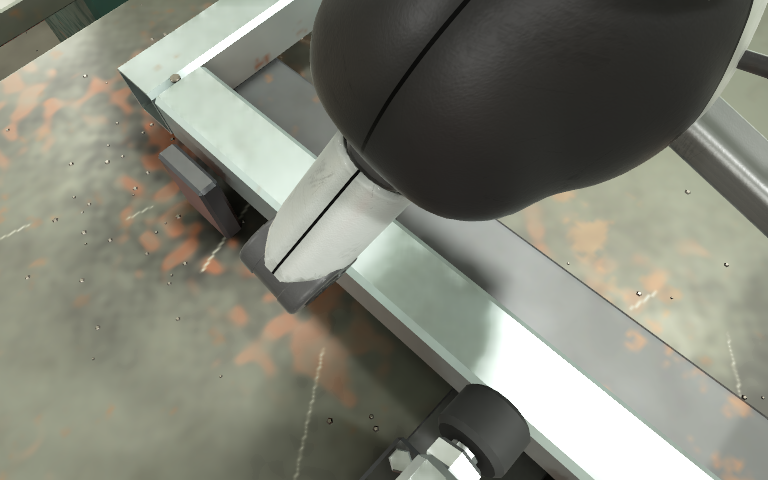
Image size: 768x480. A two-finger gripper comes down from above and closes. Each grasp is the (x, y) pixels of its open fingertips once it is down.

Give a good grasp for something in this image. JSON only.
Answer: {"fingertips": [[181, 218], [230, 180]]}

